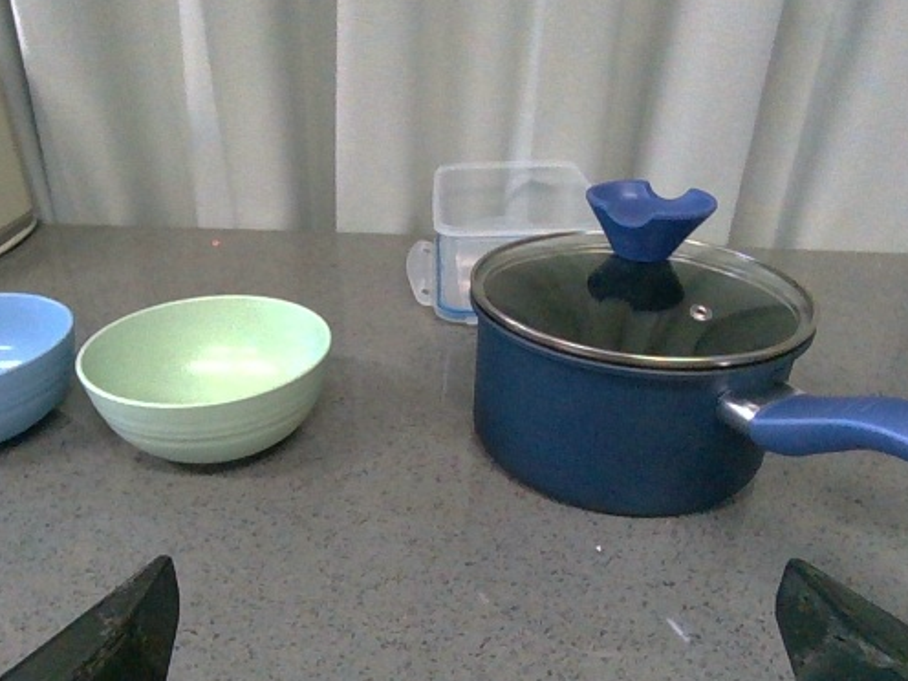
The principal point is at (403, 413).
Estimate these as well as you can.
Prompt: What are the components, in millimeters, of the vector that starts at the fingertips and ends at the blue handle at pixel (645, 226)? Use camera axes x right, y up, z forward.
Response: (104, 109, 236)

